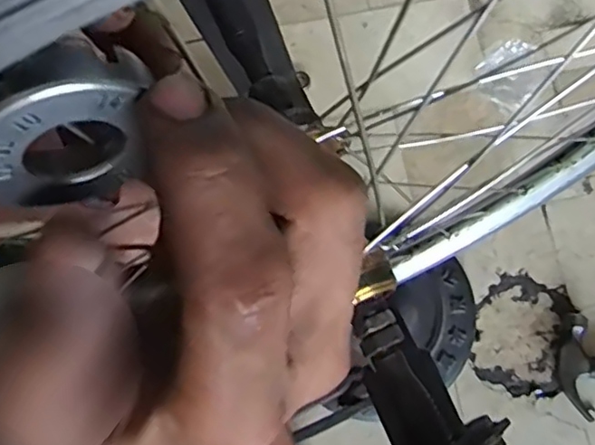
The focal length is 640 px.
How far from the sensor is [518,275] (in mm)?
731

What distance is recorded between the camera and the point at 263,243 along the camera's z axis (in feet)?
0.411

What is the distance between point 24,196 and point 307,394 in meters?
0.080

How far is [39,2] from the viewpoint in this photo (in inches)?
3.78

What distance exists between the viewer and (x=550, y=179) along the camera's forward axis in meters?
0.398

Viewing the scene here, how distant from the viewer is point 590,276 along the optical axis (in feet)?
2.337

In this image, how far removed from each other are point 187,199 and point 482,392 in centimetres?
65.3

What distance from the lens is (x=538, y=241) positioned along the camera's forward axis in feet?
2.419

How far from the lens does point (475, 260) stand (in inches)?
29.15

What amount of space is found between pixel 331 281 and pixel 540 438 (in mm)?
630

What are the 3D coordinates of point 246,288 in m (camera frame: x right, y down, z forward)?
(-0.009, 0.012, 0.124)

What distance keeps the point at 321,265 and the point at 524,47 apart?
2.285ft

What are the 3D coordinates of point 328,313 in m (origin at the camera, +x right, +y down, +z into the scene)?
(0.008, 0.022, 0.158)

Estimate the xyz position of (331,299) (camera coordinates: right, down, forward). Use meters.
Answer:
(0.009, 0.019, 0.157)

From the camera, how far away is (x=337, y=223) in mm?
148

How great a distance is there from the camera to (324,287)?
0.508ft
